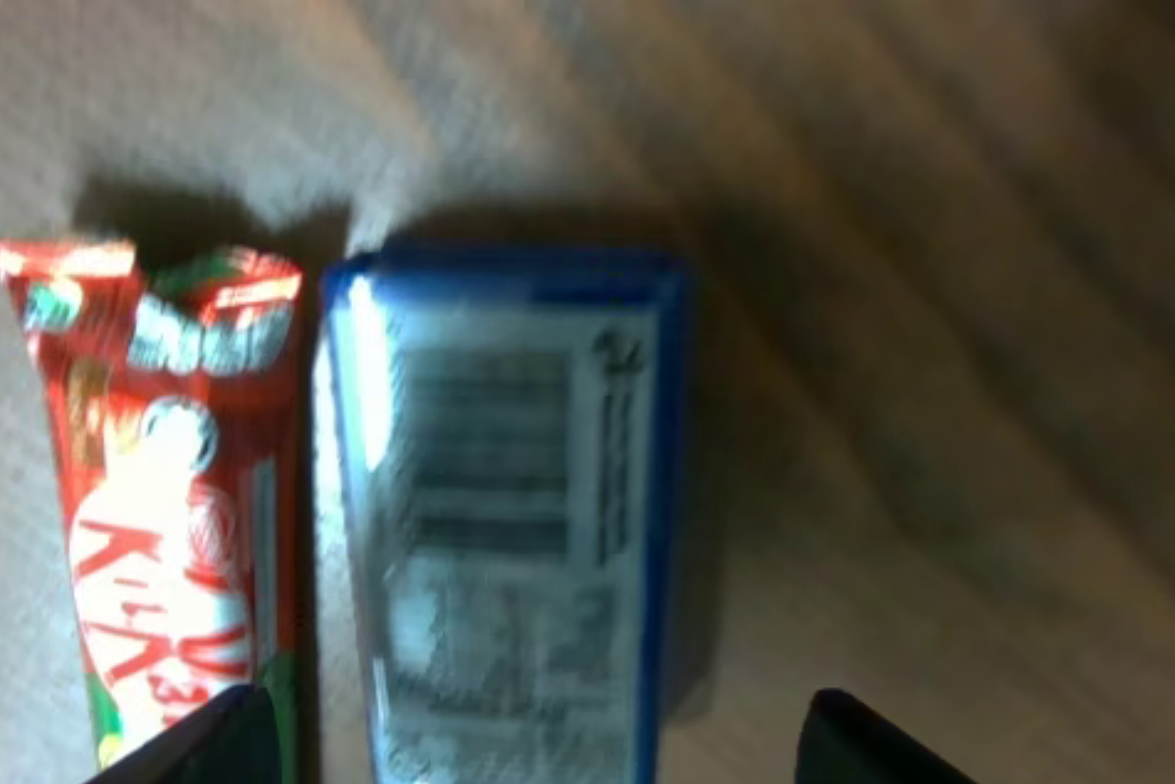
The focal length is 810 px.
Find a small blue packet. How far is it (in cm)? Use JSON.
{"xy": [505, 345], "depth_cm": 8.4}
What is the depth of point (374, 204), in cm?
10.2
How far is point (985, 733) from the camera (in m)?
0.121
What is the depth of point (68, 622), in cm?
13.5
